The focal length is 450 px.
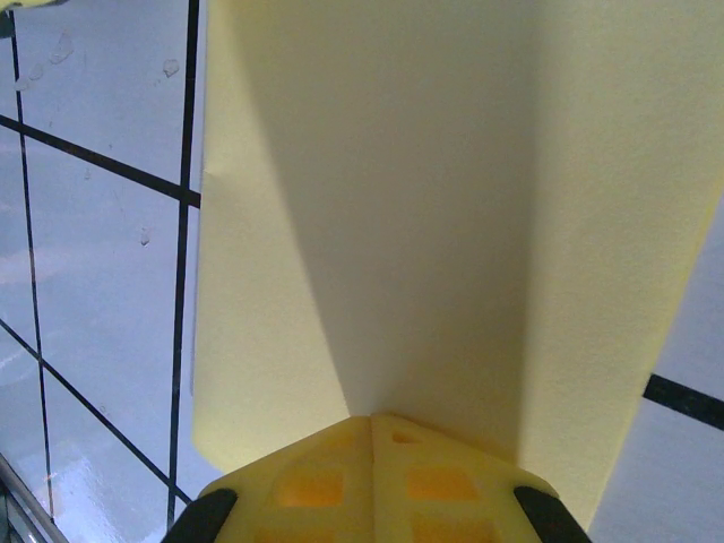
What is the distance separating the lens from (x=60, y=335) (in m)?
0.180

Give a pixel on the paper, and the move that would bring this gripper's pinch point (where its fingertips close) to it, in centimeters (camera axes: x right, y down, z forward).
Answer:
(396, 204), offset (0.4, -4.7, -1.2)

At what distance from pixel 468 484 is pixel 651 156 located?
5.3cm

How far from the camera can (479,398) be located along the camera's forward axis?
7.9cm

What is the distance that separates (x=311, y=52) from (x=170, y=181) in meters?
0.056

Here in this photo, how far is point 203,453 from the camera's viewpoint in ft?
0.445

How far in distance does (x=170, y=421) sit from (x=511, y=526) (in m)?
0.120

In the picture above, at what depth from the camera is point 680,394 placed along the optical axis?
0.202 ft

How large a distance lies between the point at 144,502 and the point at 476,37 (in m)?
0.186

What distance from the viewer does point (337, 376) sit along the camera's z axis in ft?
0.320

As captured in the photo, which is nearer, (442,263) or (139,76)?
(442,263)

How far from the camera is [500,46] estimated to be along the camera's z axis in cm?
6.6

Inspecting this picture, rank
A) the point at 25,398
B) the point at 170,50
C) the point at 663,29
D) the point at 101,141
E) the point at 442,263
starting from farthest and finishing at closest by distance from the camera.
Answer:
1. the point at 25,398
2. the point at 101,141
3. the point at 170,50
4. the point at 442,263
5. the point at 663,29

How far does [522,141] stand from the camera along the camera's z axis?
0.067 m

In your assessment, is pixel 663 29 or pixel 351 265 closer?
pixel 663 29

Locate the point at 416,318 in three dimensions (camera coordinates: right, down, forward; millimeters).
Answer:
(10, 8, 83)

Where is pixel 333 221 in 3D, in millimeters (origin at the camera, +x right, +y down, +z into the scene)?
(-6, -11, 90)

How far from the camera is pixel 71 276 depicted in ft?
0.537
